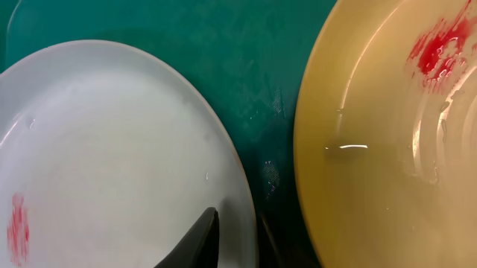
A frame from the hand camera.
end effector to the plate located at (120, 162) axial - 30 mm
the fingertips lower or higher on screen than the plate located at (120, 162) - lower
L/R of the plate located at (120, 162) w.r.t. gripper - left
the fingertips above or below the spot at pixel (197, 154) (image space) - below
